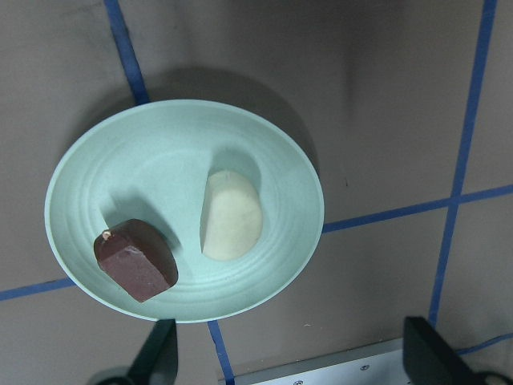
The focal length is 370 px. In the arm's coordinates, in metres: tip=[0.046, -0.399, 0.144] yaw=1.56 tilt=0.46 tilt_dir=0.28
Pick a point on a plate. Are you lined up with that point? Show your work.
Plate: at (143, 164)
Spot straight below the gripper: (252, 194)
Gap right in the picture ≈ -0.074 m
Gap up in the picture ≈ 0.015 m
Picture right, in the arm's axes = (cos(yaw), sin(yaw)) = (cos(1.56), sin(1.56)) = (0.011, 1.000)
Picture up, in the arm's axes = (-sin(yaw), cos(yaw)) = (-1.000, 0.011)
Move = gap right * picture right + gap up * picture up = -0.074 * (0.011, 1.000) + 0.015 * (-1.000, 0.011) = (-0.016, -0.074) m
Goal = tip + move = (0.046, -0.399) + (-0.016, -0.074) = (0.030, -0.473) m
Distance to move = sqrt((-0.016)^2 + (-0.074)^2) = 0.076 m
Lined up (within 0.02 m)? 0.076 >= 0.02, so no
